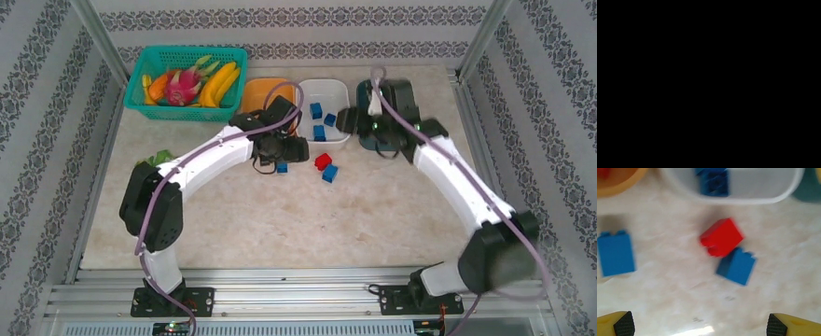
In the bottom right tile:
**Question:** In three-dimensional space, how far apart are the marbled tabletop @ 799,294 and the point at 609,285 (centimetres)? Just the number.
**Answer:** 28.7

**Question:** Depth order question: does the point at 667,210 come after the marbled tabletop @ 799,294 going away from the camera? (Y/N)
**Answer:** N

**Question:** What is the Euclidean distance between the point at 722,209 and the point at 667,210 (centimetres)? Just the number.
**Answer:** 7.4

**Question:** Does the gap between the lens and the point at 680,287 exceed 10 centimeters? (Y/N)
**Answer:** Y

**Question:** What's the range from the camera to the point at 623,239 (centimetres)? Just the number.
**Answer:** 18.1

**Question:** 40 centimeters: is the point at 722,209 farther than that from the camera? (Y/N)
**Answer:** N

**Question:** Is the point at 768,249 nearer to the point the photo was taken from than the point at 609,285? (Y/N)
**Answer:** N

